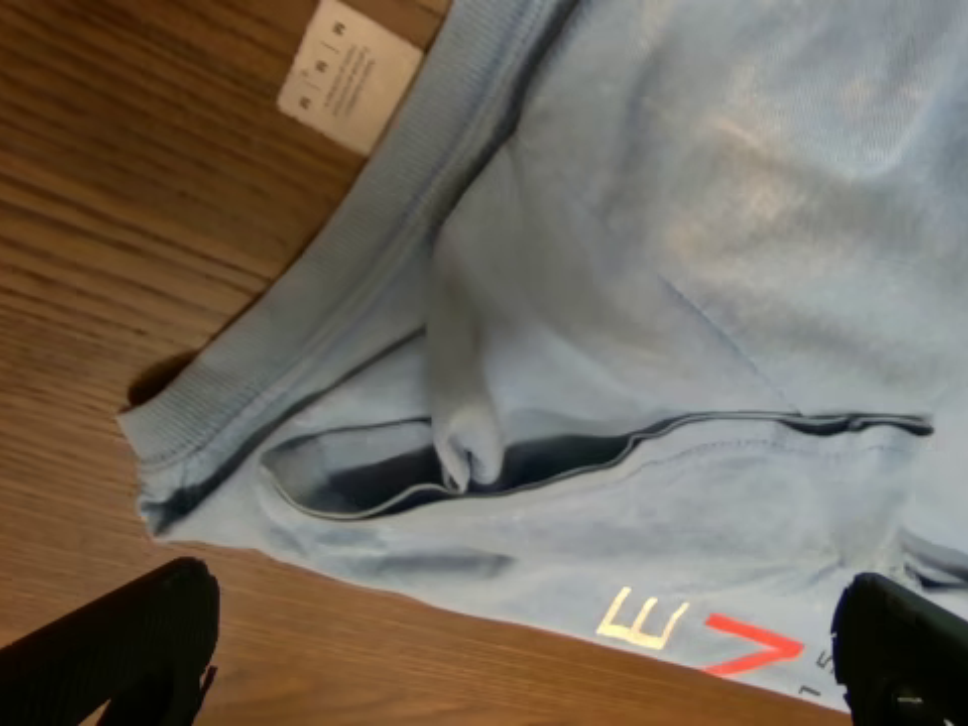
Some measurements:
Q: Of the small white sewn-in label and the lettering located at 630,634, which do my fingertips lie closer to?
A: the small white sewn-in label
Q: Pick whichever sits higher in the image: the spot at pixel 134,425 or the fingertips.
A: the spot at pixel 134,425
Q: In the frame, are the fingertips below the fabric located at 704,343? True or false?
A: true
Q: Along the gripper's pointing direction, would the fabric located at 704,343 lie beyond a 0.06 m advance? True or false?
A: true
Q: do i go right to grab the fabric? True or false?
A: true
